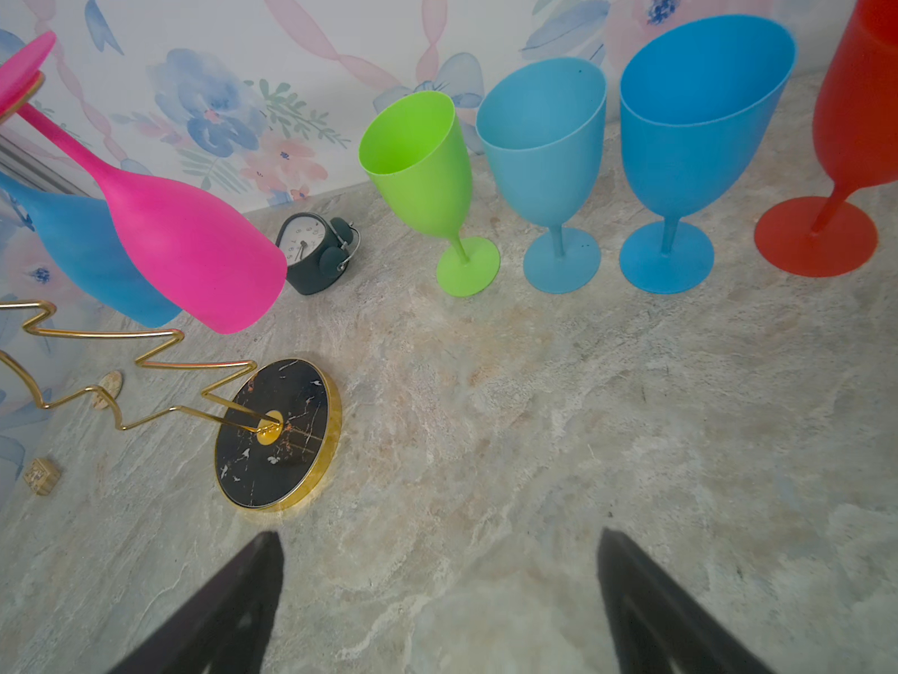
Input: how far forward must the claw go to be level with the dark alarm clock at pixel <312, 242>
Answer in inches. No need to be exact. Digits only.
Output: 16
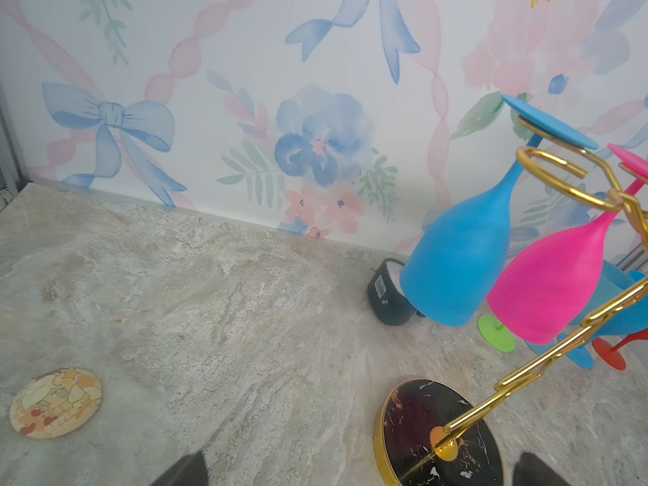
Input: how far forward must the claw go to be level with the round badge
Answer in inches. No need to be exact. Digits only.
Output: 6
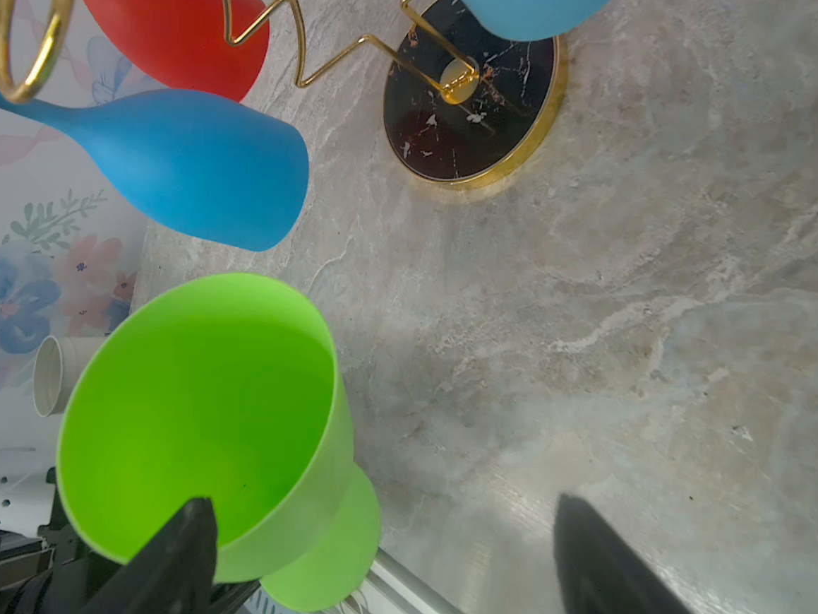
Input: how far forward must the claw go to be level with the green bowl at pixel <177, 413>
Answer in inches. No need to be exact. Digits only.
Output: 3
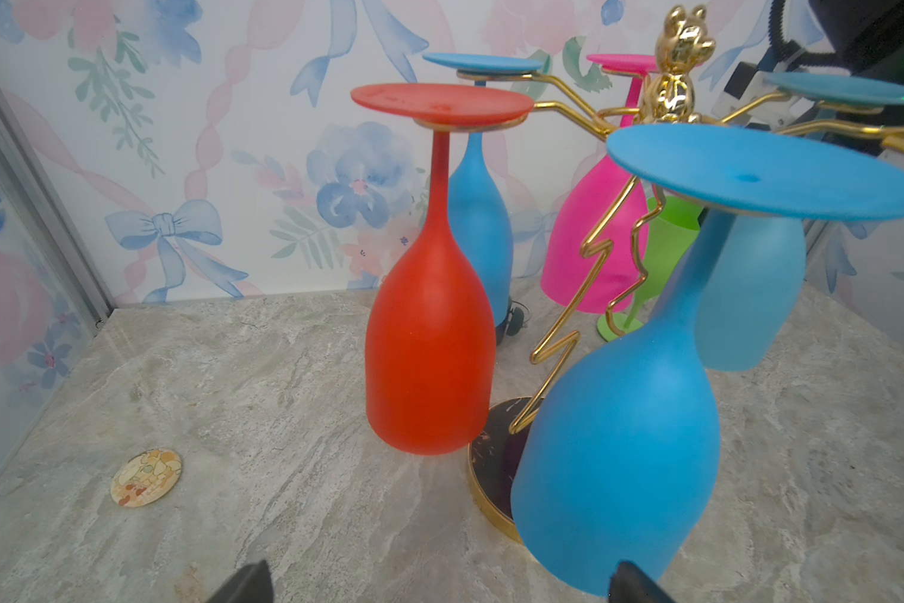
Input: how far forward must the claw go to be level with the round coaster at pixel <145, 480>
Answer in inches. No need to be exact. Digits only.
Output: 9
